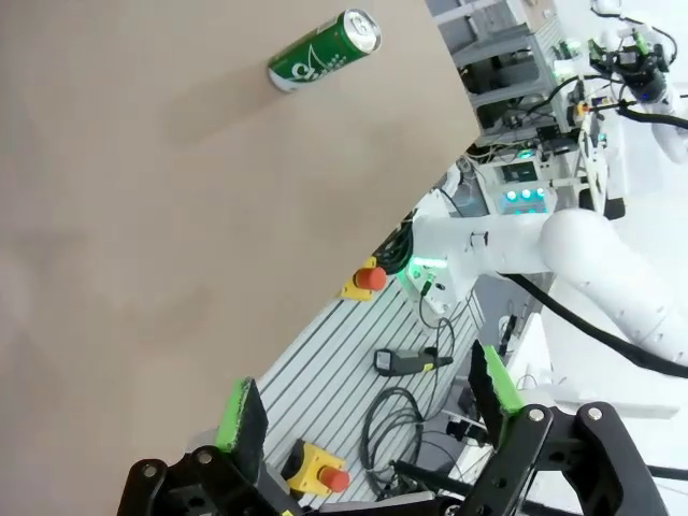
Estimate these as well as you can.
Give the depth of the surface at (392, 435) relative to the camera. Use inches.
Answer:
30.9 in
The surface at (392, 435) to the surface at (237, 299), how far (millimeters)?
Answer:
547 mm
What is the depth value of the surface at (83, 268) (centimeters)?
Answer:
28.3 cm
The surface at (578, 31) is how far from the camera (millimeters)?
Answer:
2468 mm
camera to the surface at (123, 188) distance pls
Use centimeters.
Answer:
30.5 cm
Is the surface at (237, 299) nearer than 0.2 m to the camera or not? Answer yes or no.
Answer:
No
